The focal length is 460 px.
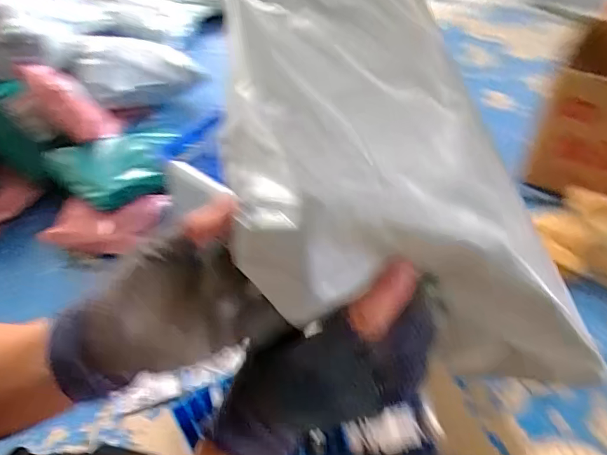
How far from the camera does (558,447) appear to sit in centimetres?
78.3

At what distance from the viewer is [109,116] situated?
1.188 metres

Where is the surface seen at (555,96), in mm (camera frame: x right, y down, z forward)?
(623, -322, 1133)

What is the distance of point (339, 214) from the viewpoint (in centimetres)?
25.3

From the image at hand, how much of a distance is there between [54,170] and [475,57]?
1.383 metres

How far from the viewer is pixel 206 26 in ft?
5.178

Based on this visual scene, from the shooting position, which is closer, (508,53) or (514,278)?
(514,278)

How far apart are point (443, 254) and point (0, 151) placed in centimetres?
114.8

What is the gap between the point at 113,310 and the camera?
10.43 inches

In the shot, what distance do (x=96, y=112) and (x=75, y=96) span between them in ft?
0.189

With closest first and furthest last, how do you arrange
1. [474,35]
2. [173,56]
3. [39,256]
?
[39,256], [173,56], [474,35]

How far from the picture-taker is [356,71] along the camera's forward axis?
318 millimetres

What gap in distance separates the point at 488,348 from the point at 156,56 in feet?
4.208

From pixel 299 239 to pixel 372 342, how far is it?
75 millimetres

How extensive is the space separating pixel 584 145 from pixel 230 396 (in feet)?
3.803

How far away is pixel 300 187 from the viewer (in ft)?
0.836

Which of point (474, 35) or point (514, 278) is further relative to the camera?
point (474, 35)

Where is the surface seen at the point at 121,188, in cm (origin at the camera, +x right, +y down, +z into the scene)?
(-42.9, -9.2, 108.3)

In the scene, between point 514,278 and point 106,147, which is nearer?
point 514,278

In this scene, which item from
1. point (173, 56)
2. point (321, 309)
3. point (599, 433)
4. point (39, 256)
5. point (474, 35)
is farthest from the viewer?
point (474, 35)

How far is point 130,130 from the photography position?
1212 mm

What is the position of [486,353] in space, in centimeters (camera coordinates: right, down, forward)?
(12.7, 8.8, 32.0)

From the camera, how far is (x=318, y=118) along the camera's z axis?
28.0 centimetres
